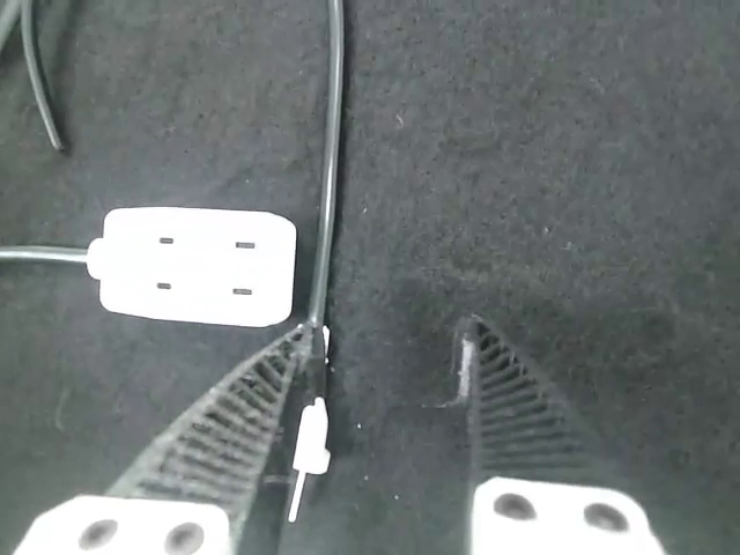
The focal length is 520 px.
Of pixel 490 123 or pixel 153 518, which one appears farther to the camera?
pixel 490 123

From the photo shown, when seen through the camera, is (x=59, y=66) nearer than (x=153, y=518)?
No

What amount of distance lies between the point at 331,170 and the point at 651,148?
0.284ft

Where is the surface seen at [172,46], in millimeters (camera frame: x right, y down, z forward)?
(-55, -65, 152)

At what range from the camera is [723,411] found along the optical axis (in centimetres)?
14.1

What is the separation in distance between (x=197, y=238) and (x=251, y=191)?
22mm

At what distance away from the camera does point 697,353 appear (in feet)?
0.46

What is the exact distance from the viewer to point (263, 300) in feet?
0.45

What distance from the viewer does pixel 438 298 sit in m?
0.15

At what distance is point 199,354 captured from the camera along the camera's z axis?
0.497 feet

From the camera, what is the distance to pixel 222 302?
0.14m

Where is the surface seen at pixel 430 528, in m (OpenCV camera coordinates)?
(0.018, 0.071, 0.146)

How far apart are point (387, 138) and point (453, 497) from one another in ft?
0.33

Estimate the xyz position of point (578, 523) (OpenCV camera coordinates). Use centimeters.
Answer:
(3.0, 3.5, 7.3)

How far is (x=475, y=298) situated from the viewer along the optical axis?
0.15 meters

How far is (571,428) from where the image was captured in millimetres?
91

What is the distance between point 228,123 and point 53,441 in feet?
0.35

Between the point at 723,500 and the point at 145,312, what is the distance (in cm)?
16.3

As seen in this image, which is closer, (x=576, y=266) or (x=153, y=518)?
(x=153, y=518)

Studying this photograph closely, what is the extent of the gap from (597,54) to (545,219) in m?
0.05

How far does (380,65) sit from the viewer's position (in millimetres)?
147
